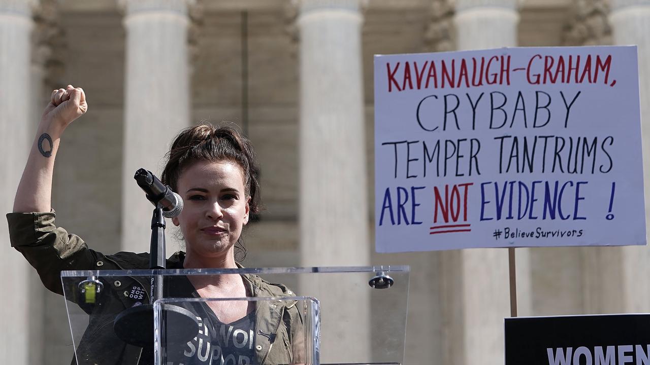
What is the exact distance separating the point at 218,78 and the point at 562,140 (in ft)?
101

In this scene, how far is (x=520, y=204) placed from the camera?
10.6 meters

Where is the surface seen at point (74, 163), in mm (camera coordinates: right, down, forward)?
(-9706, -739, 40219)

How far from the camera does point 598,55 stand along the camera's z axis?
1078cm

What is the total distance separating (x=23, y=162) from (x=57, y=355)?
10883mm

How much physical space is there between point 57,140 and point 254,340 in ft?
6.16

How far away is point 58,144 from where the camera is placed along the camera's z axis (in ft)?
20.7

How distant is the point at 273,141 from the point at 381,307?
3560 cm

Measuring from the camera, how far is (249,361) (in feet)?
17.0

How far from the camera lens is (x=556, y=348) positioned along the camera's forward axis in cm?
783

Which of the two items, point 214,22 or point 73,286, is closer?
point 73,286

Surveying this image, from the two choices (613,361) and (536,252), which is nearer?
(613,361)

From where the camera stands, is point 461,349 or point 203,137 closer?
point 203,137

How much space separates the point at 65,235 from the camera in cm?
612

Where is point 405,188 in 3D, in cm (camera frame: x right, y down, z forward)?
(82, 6, 1051)

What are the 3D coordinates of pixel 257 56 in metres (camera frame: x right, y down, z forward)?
(-2.63, -4.93, 40.47)

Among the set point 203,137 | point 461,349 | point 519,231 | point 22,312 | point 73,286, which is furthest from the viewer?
point 461,349

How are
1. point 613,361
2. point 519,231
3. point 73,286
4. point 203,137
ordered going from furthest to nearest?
point 519,231
point 613,361
point 203,137
point 73,286

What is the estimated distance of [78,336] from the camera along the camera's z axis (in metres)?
5.33

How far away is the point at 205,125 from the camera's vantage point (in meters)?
6.54

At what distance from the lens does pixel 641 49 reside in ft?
101

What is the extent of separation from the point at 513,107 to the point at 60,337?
31224mm

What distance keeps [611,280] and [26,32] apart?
2078 cm
